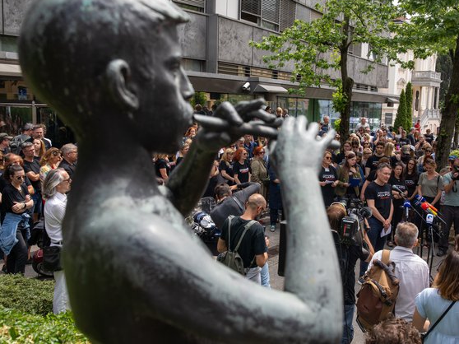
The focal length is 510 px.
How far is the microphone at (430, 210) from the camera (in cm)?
812.5
